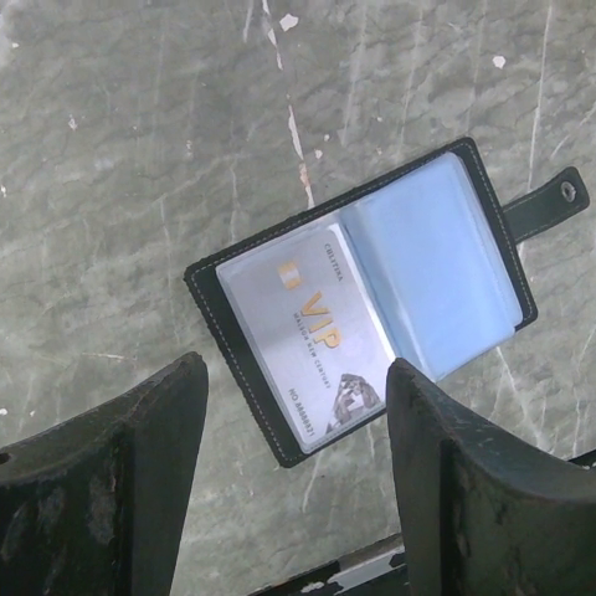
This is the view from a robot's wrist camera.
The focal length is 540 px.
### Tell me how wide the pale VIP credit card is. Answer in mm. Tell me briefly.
It measures about 59 millimeters.

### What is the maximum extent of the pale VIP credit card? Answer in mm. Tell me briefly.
It comes to about 94 millimeters.

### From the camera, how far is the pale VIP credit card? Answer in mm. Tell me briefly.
Somewhere near 242 millimeters.

